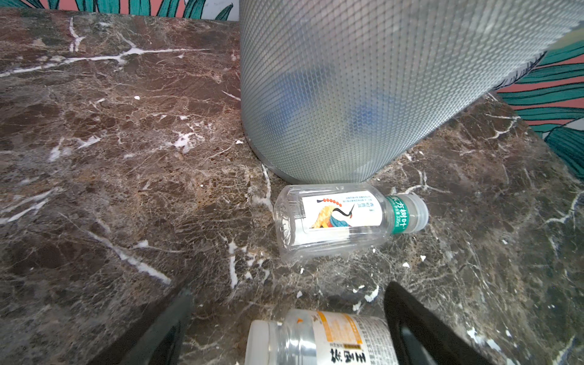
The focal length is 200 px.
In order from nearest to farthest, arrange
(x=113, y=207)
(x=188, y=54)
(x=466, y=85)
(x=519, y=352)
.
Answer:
(x=466, y=85)
(x=113, y=207)
(x=519, y=352)
(x=188, y=54)

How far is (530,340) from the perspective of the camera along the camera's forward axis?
0.231m

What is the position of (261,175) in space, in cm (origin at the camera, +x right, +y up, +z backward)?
(-3.0, 0.0, -24.7)

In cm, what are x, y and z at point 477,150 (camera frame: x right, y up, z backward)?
(34.9, 4.3, -37.4)

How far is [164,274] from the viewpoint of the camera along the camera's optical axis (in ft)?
0.591

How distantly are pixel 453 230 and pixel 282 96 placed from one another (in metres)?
0.287

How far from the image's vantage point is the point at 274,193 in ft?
0.792

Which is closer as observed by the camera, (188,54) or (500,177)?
(188,54)

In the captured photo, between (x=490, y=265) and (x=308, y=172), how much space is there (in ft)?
0.878

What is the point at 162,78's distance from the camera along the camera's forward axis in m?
0.280

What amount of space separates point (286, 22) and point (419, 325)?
0.151 m

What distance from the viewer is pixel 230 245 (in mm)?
204

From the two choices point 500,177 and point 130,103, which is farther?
point 500,177

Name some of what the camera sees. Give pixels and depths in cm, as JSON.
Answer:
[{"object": "bird-label bottle", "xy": [341, 216], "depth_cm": 17.8}, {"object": "white-capped bottle", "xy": [318, 341], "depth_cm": 13.7}]

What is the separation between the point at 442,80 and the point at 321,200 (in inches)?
4.41

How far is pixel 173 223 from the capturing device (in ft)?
0.659

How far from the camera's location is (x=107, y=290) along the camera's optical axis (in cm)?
16.7

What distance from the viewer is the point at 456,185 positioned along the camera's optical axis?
319mm
